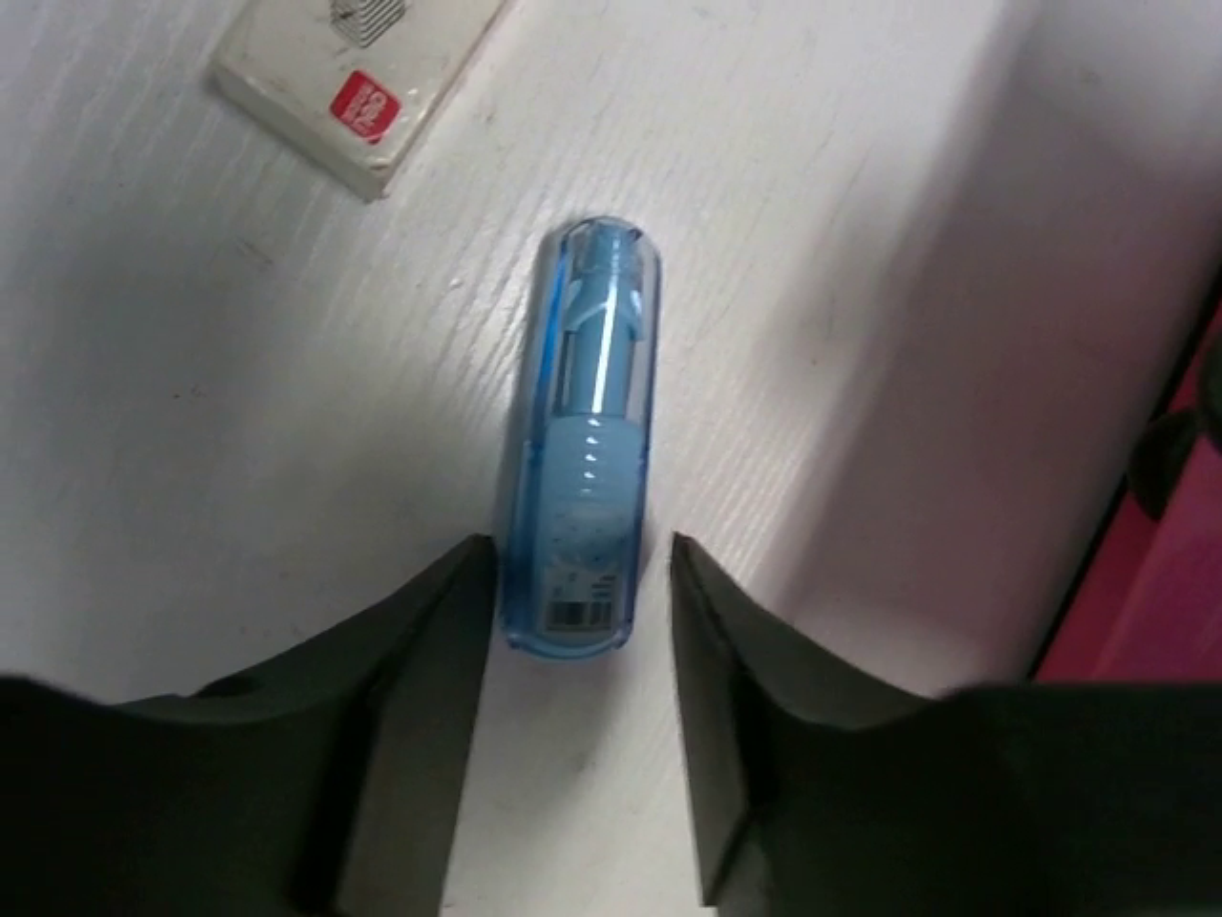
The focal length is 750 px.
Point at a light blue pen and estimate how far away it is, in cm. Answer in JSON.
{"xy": [579, 505], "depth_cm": 14.1}
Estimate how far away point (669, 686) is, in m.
0.170
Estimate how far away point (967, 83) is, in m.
0.167
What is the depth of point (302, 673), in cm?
8.0
